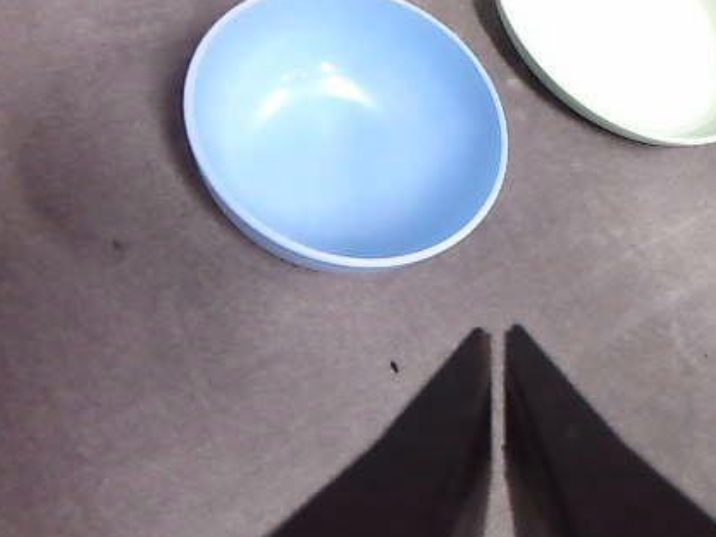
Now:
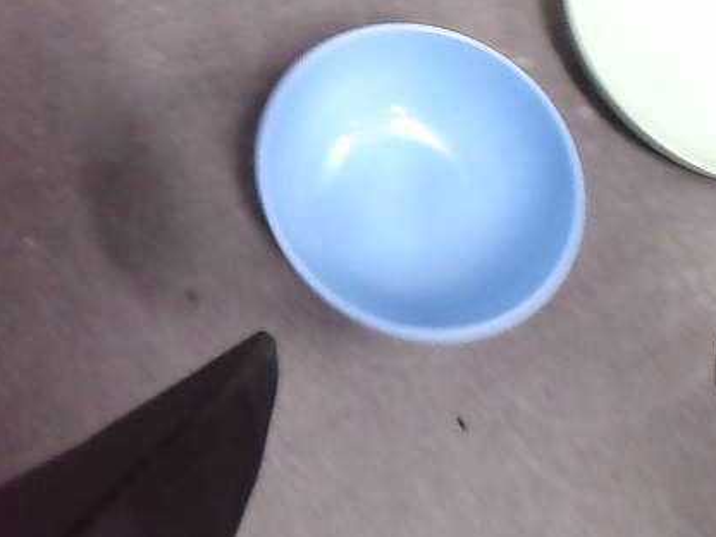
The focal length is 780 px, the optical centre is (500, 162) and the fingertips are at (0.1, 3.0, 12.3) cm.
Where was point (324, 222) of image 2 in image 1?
[254, 171]
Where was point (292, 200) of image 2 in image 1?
[221, 142]
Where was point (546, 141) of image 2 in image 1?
[471, 94]
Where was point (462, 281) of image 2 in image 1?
[391, 226]
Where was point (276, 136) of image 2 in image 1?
[203, 81]
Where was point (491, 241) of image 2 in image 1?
[420, 190]
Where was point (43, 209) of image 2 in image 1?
out of view
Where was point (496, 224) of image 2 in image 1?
[424, 173]
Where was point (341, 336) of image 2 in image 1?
[271, 283]
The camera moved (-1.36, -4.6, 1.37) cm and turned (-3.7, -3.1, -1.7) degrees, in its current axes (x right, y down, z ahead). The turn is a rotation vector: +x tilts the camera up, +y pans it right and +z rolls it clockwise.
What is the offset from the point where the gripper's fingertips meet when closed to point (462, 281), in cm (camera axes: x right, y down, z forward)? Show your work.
In image 1: (391, 226)
Lens distortion: small
With the camera's turn undone = (391, 226) rotated by (3.7, 3.1, 1.7) degrees = (433, 173)
Shift in y = 173 - 281 = -108 px
Pixels from centre = 173 - 162 = 11 px
Depth = (focal length · move down - pixels from centre · move ahead) / shift = (780 · (-4.6) - 11 · 1.37) / (-108) = (-3588 - 15.07) / (-108) = -3603.07 / (-108) = 33.4 cm
Right of the camera = (x - centre x) · depth / focal length = (462 - 500) · 33.4 / 780 = -1.6 cm
Down from the camera = (y - centre y) · depth / focal length = (281 - 162) · 33.4 / 780 = 5.1 cm
From the fingertips = (right, down, depth) - fingertips = (-1.6, 5.1, 33.4) - (0.1, 3.0, 12.3) = (-1.7, 2.1, 21.1) cm
Would the fingertips close on that exact spot? no
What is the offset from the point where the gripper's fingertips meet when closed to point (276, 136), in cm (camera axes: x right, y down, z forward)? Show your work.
In image 1: (203, 81)
Lens distortion: small
With the camera's turn undone = (203, 81) rotated by (3.7, 3.1, 1.7) degrees = (251, 24)
Shift in y = 24 - 136 = -112 px
Pixels from centre = 24 - 162 = -138 px
Depth = (focal length · move down - pixels from centre · move ahead) / shift = (780 · (-4.6) - (-138) · 1.37) / (-112) = (-3588 - (-189.06)) / (-112) = -3398.94 / (-112) = 30.3 cm
Right of the camera = (x - centre x) · depth / focal length = (276 - 500) · 30.3 / 780 = -8.7 cm
Down from the camera = (y - centre y) · depth / focal length = (136 - 162) · 30.3 / 780 = -1.0 cm
From the fingertips = (right, down, depth) - fingertips = (-8.7, -1.0, 30.3) - (0.1, 3.0, 12.3) = (-8.8, -4.0, 18.0) cm
Would the fingertips close on that exact spot? no
